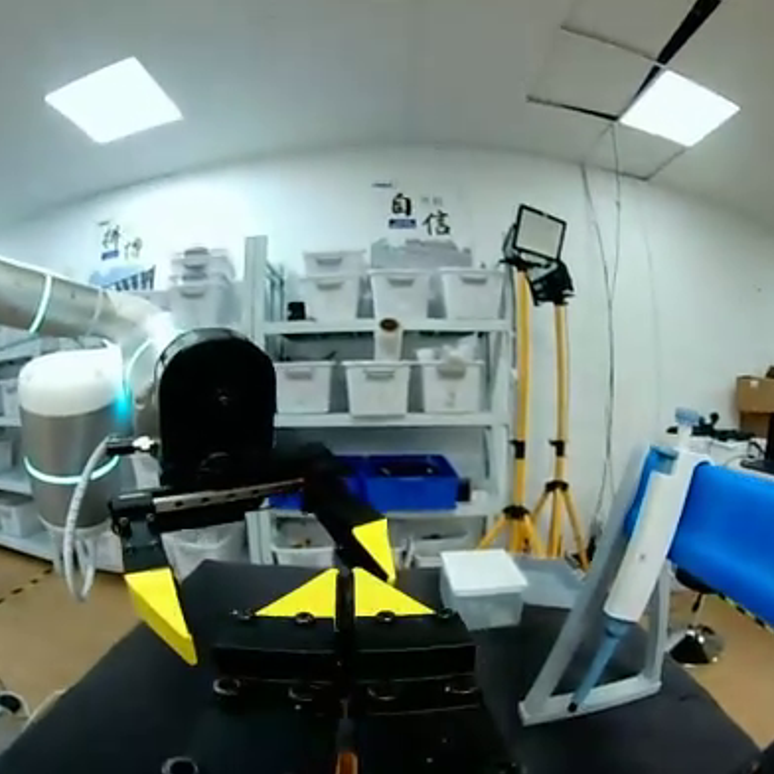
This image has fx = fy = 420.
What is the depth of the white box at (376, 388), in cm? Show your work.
Physical span ≈ 25.0 cm
Endpoints: (348, 388), (407, 388)
Apparent span = 407 - 348 = 59 px
Distance from the camera = focal length · physical span / apparent span = 420 · 25.0 / 59 = 178.0 cm
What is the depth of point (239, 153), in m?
2.246
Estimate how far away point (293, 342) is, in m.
2.273
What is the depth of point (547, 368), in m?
2.208
